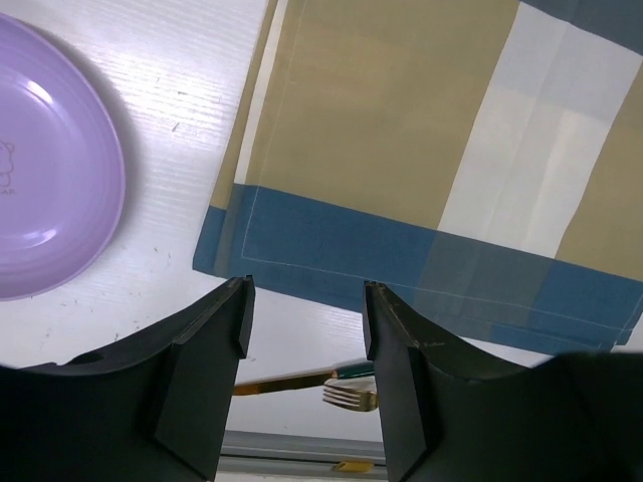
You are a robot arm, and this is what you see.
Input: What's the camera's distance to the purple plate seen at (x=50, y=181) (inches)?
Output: 11.5 inches.
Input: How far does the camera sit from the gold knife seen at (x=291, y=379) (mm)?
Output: The camera is 382 millimeters from the gold knife seen at (x=291, y=379).
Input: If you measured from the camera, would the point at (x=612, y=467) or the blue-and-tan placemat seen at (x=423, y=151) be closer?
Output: Should be the point at (x=612, y=467).
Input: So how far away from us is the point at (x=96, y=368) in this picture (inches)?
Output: About 2.6 inches from the camera.
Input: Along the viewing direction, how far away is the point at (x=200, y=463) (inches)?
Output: 3.9 inches or so.
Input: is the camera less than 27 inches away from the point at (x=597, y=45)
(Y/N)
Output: Y
